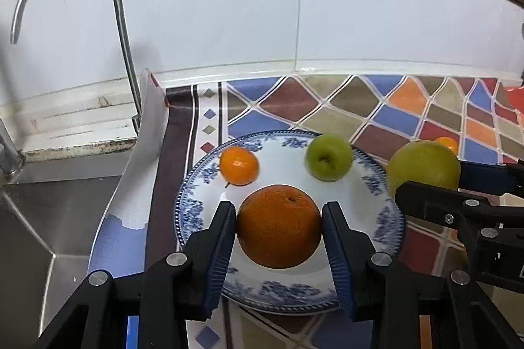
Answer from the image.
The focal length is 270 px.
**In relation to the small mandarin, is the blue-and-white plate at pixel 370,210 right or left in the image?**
Right.

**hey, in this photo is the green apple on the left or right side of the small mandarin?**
Right.

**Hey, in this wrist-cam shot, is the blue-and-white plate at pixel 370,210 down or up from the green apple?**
Down.

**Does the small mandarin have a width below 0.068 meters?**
Yes.

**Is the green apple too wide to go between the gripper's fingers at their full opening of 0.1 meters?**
No.

